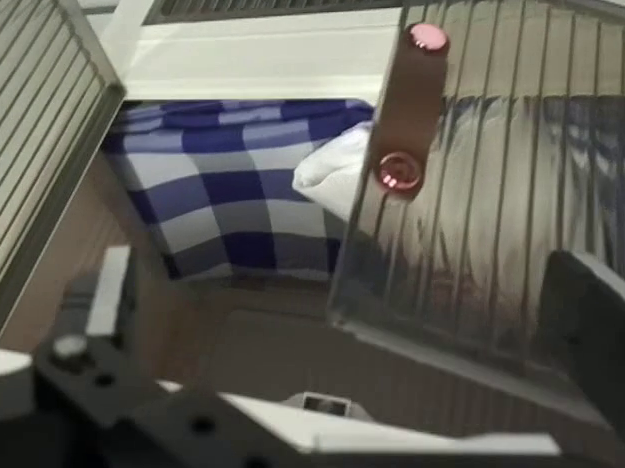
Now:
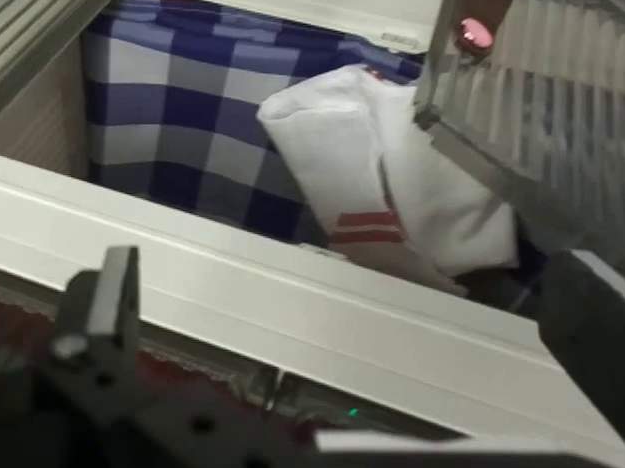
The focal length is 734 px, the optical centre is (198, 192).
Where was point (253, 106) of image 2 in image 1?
[289, 173]
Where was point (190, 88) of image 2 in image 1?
[223, 170]
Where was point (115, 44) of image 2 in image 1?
[133, 158]
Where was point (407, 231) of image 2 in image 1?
[468, 283]
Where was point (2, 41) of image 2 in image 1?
[3, 231]
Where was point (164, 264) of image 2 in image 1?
hidden
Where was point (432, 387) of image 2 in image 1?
out of view
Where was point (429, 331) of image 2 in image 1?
out of view
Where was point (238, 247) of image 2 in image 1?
hidden
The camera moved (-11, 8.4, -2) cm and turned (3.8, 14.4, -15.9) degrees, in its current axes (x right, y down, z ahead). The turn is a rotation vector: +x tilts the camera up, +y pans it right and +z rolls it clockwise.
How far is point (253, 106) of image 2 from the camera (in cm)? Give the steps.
Same point in image 1: (289, 173)
Lens distortion: small
Without the rotation = (289, 173) rotated by (-3.8, -14.4, 15.9) degrees = (101, 221)
Parallax in x = 101 - 253 = -152 px
Pixels from centre = 101 - 198 = -97 px
Depth = (focal length * move right - pixels from centre * move ahead) / parallax = (734 * (-11) - (-97) * (-2)) / (-152) = (-8074 - 194) / (-152) = -8268 / (-152) = 54.4 cm
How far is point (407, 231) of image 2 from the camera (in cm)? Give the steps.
Same point in image 1: (468, 283)
Lens distortion: small
Without the rotation = (468, 283) rotated by (-3.8, -14.4, 15.9) degrees = (237, 370)
Parallax in x = 237 - 407 = -170 px
Pixels from centre = 237 - 198 = 39 px
Depth = (focal length * move right - pixels from centre * move ahead) / parallax = (734 * (-11) - 39 * (-2)) / (-170) = (-8074 - (-78)) / (-170) = -7996 / (-170) = 47.0 cm
